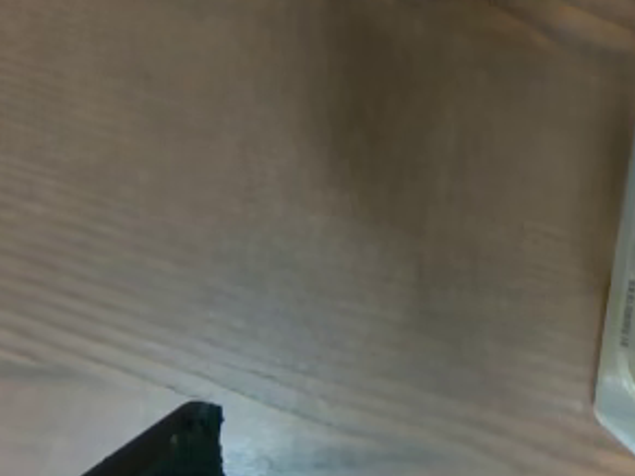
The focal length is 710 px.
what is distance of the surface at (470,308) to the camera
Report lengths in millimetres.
Approximately 296 mm
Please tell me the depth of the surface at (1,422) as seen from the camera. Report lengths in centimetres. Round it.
Approximately 30 cm
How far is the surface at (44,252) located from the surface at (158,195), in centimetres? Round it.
Approximately 5 cm
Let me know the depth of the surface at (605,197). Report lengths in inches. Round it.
Approximately 12 in
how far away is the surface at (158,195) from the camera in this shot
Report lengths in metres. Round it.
Approximately 0.30 m
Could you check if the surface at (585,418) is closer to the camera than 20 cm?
No
